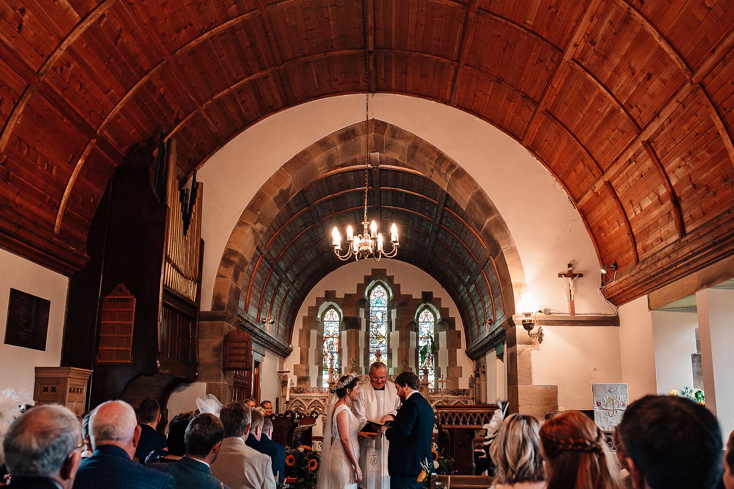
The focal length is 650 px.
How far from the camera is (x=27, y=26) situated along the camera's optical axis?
532 centimetres

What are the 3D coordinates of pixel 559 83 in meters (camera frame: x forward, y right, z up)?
(7.61, 2.25, 1.88)

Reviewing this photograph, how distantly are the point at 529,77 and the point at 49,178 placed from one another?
5516 millimetres

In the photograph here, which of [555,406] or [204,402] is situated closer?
[204,402]

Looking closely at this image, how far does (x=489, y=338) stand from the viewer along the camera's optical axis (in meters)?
13.6

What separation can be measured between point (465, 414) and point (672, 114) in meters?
4.20

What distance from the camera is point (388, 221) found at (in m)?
15.7

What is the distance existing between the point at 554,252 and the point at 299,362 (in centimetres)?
1085

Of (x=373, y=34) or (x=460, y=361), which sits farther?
(x=460, y=361)

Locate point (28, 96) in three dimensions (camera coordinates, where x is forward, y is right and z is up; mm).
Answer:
(5707, -2970, 1304)

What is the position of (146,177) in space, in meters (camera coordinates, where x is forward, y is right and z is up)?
(7.64, -2.60, 0.79)

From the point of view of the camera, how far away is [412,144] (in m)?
9.65

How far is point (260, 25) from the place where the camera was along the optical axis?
7.72m

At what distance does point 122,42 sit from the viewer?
648 centimetres

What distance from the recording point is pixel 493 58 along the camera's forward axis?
26.4ft

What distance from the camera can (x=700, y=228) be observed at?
6.24 metres

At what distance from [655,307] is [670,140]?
2154mm

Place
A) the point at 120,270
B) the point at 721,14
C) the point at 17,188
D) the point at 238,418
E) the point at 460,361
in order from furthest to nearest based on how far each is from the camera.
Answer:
the point at 460,361
the point at 120,270
the point at 17,188
the point at 721,14
the point at 238,418

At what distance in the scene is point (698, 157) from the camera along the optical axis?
20.2 feet

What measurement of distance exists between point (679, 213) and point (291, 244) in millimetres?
8871

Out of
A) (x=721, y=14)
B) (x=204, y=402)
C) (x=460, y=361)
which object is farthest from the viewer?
(x=460, y=361)

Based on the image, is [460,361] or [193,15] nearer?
[193,15]

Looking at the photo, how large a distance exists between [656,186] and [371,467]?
4.26 meters
